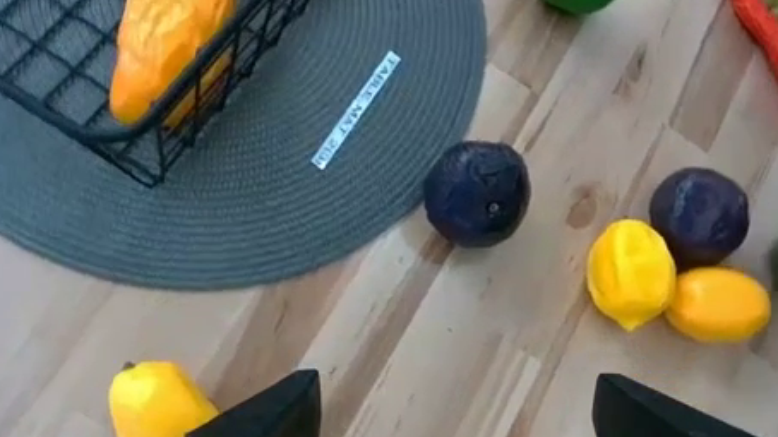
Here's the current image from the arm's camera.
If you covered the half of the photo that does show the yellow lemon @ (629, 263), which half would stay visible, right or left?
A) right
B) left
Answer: B) left
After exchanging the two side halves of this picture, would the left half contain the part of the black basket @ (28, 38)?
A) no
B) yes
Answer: A) no
